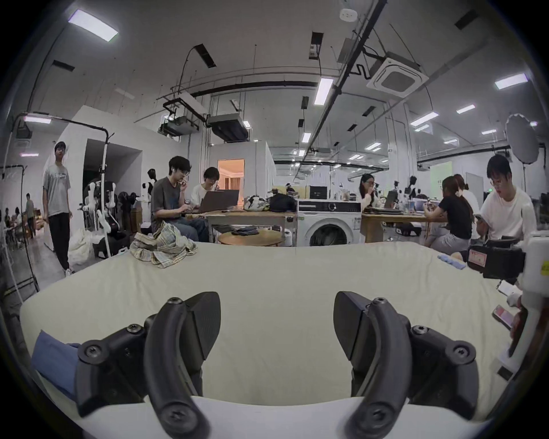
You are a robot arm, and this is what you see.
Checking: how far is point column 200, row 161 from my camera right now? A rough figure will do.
About 5.4 m
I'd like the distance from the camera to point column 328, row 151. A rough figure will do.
About 7.8 m
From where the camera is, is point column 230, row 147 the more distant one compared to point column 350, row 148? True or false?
False
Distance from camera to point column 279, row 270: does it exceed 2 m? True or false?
False
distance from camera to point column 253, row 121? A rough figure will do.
About 7.0 m
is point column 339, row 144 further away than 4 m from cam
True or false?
True
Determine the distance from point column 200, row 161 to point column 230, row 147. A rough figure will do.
About 1.3 m
